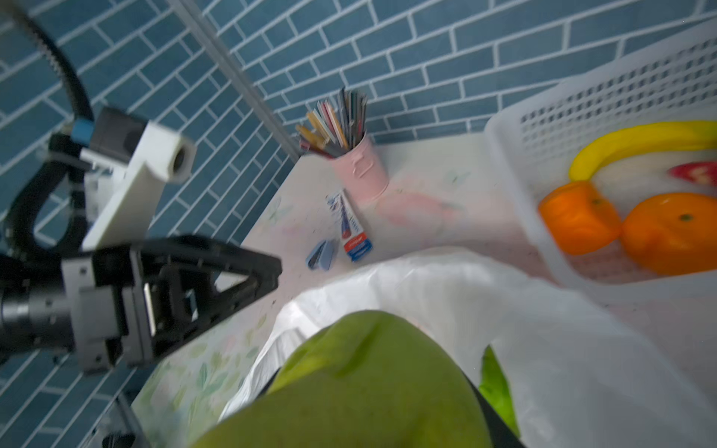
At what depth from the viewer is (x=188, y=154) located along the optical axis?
15.9 centimetres

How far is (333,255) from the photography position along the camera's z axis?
494 millimetres

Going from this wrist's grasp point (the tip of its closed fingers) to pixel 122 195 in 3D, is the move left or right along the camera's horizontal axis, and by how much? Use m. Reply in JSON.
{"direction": "left", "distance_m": 0.133}

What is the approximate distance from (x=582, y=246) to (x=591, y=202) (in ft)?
0.143

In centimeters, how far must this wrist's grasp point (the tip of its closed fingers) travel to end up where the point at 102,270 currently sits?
15.6

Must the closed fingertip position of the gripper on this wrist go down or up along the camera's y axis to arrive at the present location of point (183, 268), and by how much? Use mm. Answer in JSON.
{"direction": "up", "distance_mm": 30}

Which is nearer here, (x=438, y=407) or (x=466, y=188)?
(x=438, y=407)

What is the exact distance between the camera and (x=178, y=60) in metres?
0.598

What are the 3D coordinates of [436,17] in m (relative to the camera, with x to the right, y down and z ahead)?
(0.126, -0.329, 0.416)

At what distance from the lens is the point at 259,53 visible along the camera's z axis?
0.624 m

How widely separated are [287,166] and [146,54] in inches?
15.86

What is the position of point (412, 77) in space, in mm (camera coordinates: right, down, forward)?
(106, -291, 510)

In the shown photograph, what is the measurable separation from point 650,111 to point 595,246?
0.194 metres

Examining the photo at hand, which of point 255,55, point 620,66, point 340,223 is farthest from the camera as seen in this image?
point 255,55

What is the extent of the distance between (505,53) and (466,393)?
50.9 cm

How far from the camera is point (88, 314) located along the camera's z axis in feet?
0.448

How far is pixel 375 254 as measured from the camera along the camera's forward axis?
450mm

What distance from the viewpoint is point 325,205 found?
600 mm

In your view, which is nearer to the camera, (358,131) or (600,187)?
(600,187)

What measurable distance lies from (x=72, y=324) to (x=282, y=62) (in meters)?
0.647

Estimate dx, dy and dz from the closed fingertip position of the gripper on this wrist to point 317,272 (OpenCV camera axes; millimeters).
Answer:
(-84, 25, 393)

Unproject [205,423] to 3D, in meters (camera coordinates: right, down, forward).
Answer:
(-0.253, 0.292, 0.410)

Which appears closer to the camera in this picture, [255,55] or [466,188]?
[466,188]

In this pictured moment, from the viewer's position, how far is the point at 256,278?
0.556 feet

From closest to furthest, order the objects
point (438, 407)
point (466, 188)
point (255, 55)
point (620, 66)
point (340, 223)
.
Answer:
point (438, 407) → point (620, 66) → point (466, 188) → point (340, 223) → point (255, 55)

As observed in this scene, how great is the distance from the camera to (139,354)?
0.143 m

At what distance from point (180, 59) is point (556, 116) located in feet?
2.547
